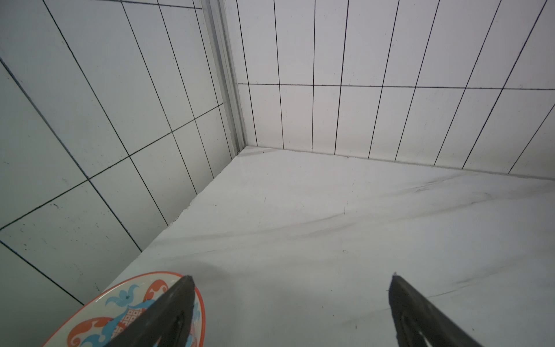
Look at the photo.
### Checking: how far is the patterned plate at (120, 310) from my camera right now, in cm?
~19.4cm

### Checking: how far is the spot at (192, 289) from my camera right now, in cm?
~8.9cm

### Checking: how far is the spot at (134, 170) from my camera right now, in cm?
~28.8cm

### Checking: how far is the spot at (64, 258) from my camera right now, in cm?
~22.5cm

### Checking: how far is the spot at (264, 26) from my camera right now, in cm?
~38.3cm

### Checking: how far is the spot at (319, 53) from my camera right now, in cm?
~37.6cm

